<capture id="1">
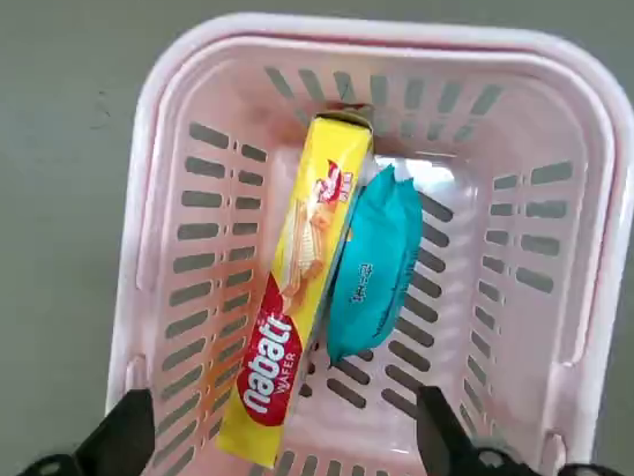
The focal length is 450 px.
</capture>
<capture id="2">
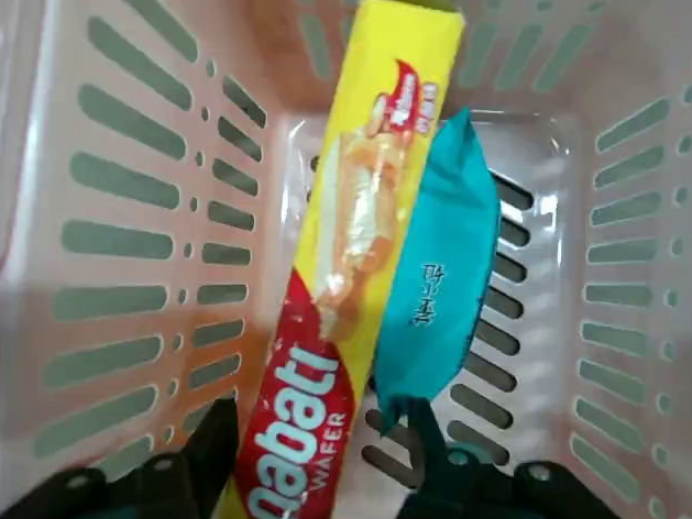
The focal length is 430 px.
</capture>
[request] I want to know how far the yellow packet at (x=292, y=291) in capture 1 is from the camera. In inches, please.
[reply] 9.4
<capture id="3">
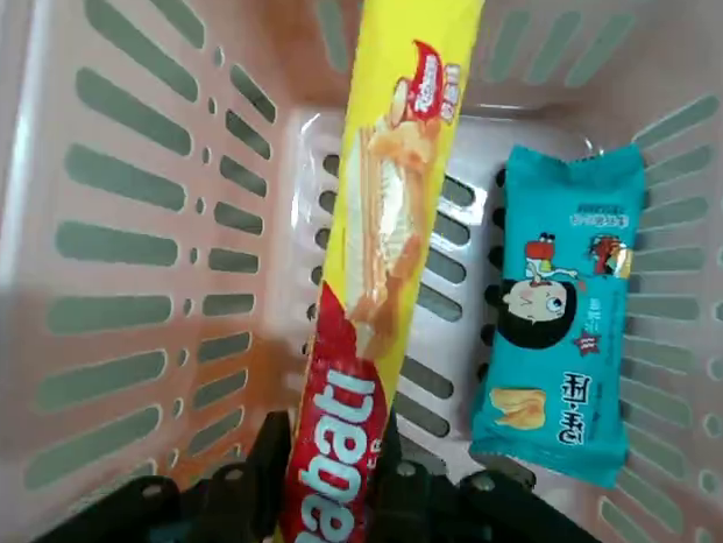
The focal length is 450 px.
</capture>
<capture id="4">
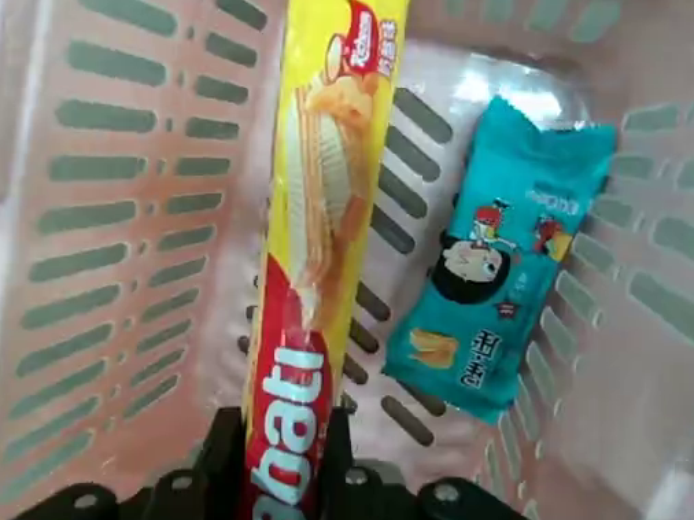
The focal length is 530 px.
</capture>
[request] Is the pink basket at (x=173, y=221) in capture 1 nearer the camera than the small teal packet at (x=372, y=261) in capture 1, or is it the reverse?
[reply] pink basket
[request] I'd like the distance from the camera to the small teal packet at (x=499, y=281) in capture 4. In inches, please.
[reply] 8.7
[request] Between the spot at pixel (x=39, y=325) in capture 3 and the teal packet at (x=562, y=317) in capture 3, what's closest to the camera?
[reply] spot at pixel (x=39, y=325) in capture 3
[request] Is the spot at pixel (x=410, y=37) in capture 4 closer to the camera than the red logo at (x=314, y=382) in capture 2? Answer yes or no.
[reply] No
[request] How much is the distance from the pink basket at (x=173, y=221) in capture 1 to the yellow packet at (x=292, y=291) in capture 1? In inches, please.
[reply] 2.8
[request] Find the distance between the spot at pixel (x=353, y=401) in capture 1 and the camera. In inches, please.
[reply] 13.2
